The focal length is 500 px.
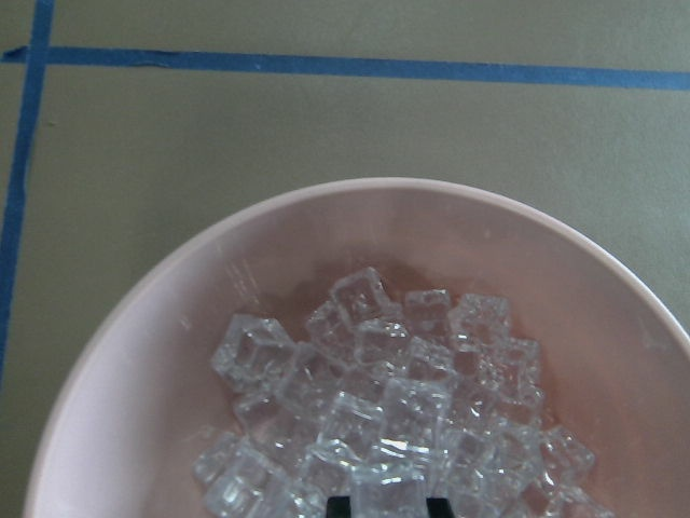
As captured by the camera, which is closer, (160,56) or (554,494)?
(554,494)

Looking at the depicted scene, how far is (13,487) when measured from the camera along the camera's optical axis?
22.6 cm

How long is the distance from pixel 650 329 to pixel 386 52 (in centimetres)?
18.7

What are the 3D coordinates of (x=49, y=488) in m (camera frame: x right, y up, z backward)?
(-0.083, -0.064, -0.138)

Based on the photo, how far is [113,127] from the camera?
0.835 feet

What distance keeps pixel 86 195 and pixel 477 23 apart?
0.224 meters

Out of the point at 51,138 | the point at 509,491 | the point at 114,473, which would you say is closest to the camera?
the point at 114,473

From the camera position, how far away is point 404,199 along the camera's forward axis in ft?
0.518

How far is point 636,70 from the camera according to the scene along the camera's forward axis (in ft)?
0.886

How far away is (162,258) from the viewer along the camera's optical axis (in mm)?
245

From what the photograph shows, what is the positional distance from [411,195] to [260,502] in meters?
0.129

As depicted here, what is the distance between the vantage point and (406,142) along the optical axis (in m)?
0.258

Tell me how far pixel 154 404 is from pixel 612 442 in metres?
0.167

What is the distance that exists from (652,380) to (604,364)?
0.057 ft

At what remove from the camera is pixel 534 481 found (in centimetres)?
19.1

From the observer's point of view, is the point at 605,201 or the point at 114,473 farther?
the point at 605,201

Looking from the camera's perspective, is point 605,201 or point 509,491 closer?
point 509,491

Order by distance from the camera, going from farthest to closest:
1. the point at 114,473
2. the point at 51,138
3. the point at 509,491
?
the point at 51,138 > the point at 509,491 > the point at 114,473

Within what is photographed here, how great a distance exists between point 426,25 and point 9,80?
220 mm

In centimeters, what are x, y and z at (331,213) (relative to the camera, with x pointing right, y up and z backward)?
(-0.5, 1.4, -16.1)

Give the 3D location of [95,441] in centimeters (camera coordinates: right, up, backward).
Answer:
(-7.7, -5.7, -15.3)

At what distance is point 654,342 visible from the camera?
155 mm

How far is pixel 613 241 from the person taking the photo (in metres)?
0.255
